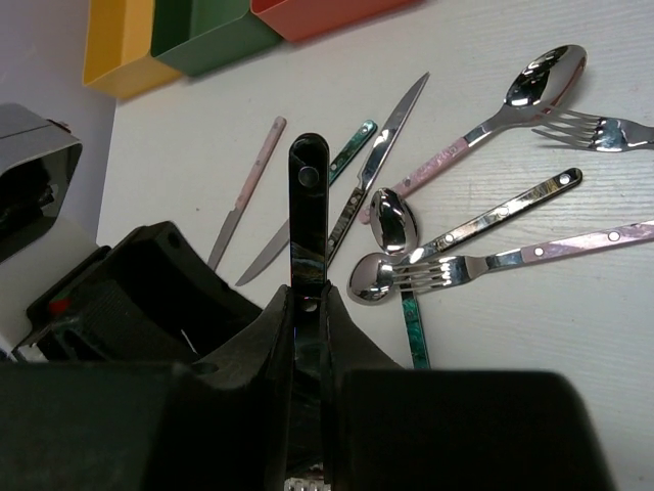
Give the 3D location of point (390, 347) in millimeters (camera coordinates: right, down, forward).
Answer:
(56, 84, 353)

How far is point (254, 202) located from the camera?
0.463 m

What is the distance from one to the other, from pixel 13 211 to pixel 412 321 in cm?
27.7

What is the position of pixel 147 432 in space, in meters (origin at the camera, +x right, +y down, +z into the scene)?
(-0.014, 0.014, 0.031)

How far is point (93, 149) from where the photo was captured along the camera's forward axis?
675 millimetres

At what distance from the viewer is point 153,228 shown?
0.176 metres

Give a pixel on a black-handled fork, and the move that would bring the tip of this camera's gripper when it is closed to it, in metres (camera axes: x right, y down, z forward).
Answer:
[308,205], offset (0.001, -0.030, -0.035)

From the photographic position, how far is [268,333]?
97 millimetres

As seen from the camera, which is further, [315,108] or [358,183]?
[315,108]

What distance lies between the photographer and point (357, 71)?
1.321 ft

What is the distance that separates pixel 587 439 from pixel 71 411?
0.041 metres

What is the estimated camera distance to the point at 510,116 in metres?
0.311

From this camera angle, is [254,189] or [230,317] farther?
[254,189]

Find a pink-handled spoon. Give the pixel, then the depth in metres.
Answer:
(542, 82), 0.287 metres

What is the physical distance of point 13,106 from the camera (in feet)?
0.420

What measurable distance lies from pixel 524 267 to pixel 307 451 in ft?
0.725

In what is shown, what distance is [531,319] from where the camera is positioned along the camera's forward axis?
0.293 m

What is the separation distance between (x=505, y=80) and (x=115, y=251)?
31.3 centimetres
